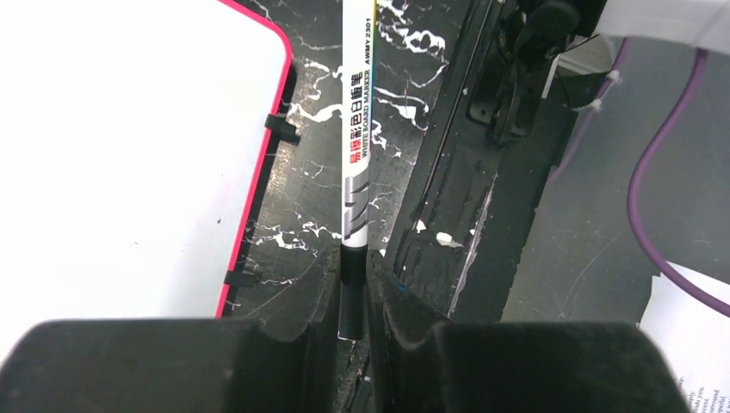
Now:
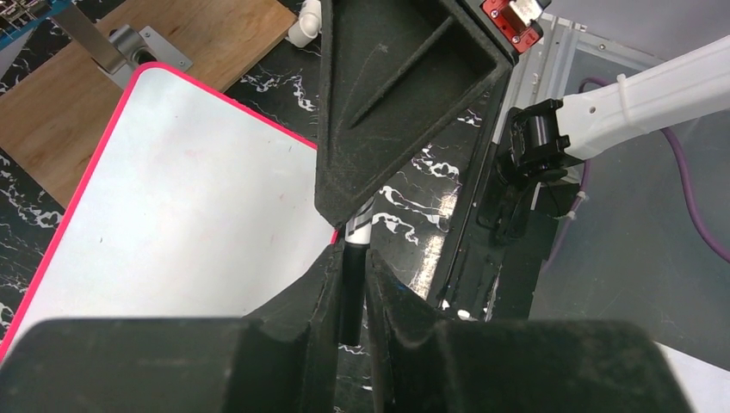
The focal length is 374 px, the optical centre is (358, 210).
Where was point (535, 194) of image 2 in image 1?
[550, 74]
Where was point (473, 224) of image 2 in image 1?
[463, 119]
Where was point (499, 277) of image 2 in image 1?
[493, 190]
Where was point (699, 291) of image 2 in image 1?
out of view
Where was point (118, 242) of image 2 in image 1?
out of view
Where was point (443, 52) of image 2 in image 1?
moved
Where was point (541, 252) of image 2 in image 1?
[551, 156]
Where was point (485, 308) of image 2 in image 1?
[472, 230]
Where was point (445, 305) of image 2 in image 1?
[420, 226]
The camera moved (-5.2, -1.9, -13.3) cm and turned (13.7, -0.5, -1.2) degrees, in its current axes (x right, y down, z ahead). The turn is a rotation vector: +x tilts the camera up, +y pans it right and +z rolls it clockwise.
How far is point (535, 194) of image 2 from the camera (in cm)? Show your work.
In image 1: (550, 74)
Lens distortion: small
Without the rotation = (550, 74) rotated by (-13.7, 0.5, 1.2) degrees = (545, 172)
Parallax in y = 172 - 194 = -22 px
Pixels from centre = 172 - 210 = -38 px
Depth = (focal length * move down - pixels from centre * move ahead) / parallax = (374 * (-1.9) - (-38) * (-13.3)) / (-22) = (-710.6 - 505.4) / (-22) = -1216 / (-22) = 55.3 cm
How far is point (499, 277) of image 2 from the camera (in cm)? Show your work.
In image 1: (493, 190)
Lens distortion: small
Without the rotation = (493, 190) rotated by (-13.7, 0.5, 1.2) degrees = (498, 283)
Parallax in y = 283 - 277 = 6 px, too small to triangulate
Estimated depth ≈ 52.1 cm
